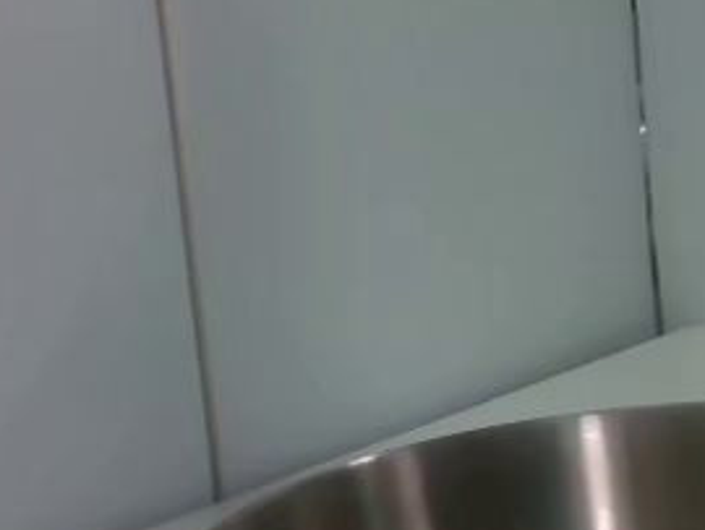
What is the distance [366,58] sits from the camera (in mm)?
784

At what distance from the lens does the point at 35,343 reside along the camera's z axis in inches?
25.46

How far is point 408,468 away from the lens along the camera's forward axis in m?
0.385

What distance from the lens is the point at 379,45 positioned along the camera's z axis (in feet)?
2.593

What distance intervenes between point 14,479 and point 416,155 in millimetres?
279

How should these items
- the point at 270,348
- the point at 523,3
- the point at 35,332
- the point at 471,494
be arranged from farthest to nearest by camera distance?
the point at 523,3 > the point at 270,348 > the point at 35,332 > the point at 471,494

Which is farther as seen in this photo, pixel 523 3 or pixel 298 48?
pixel 523 3

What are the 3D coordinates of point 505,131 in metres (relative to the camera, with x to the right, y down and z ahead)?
(0.083, -0.073, 0.864)

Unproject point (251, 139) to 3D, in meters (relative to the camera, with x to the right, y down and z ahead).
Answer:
(-0.046, -0.058, 0.730)

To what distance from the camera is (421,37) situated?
2.668 ft

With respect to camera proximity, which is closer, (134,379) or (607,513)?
(607,513)

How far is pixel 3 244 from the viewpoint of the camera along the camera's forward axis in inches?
25.02

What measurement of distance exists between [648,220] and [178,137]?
14.78 inches

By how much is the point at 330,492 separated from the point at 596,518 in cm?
7.4

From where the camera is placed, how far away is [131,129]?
0.680m

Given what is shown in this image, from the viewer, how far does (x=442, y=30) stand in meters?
0.825

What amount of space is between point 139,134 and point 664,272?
0.412 meters

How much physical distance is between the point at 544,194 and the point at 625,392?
0.133 meters

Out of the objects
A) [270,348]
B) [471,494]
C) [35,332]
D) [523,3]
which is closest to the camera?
[471,494]

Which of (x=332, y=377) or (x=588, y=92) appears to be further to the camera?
(x=588, y=92)

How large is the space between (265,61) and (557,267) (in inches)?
9.72

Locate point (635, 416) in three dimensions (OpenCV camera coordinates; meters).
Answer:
(0.072, 0.039, 0.406)

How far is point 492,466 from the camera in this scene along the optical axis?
0.396 m
